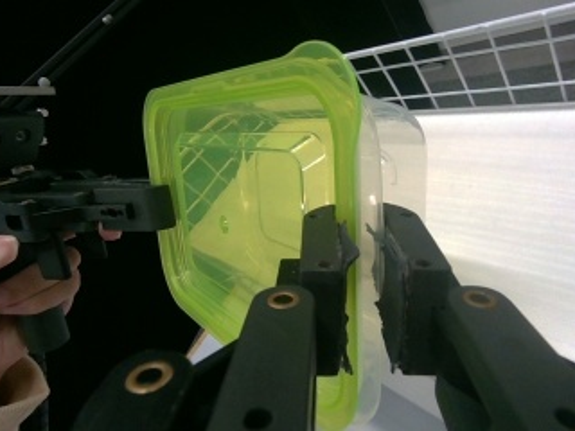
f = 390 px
Of point (428, 333) and point (207, 130), the one in front from the camera's view is point (428, 333).
From the camera's viewpoint, the farther of point (291, 178) and point (13, 110) is point (13, 110).
The direct distance between point (13, 110) and point (338, 123) works out to 22.1 cm.
Between point (11, 277) and point (338, 123), the one lying at greater depth is point (11, 277).
The camera is separated from point (209, 189) by 23.1 cm.
The distance from point (291, 178) to point (428, 333) is 12.6 cm.
